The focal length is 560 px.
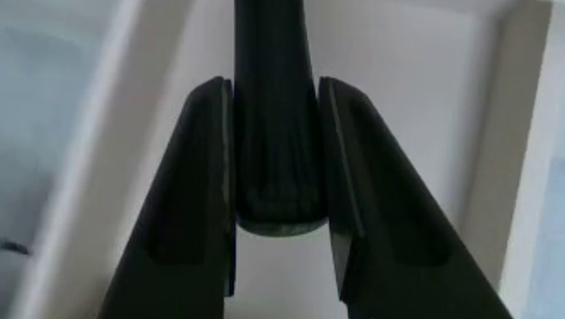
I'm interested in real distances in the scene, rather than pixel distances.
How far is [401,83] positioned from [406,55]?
0.031 m

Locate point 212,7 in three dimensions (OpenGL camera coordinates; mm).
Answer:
(-73, 160, -574)

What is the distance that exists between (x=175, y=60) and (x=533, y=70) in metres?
0.330

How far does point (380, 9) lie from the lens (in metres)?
0.580

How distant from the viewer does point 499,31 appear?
22.32 inches

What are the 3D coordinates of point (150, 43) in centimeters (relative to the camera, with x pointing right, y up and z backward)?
(-11.9, 10.6, -49.2)

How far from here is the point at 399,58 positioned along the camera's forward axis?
1.880 ft

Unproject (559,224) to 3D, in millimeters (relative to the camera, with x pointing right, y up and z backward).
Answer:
(419, -96, -900)

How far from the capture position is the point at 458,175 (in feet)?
1.822

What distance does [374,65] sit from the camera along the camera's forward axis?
574mm

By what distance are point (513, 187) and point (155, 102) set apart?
1.070 ft

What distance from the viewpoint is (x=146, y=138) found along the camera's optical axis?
21.80 inches

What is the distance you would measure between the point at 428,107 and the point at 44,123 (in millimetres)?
679

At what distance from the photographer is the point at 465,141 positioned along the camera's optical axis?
559 mm

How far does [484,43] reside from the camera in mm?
572

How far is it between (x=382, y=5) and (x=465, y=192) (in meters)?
0.204

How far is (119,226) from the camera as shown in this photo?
54.6cm

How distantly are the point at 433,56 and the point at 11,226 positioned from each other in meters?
0.738
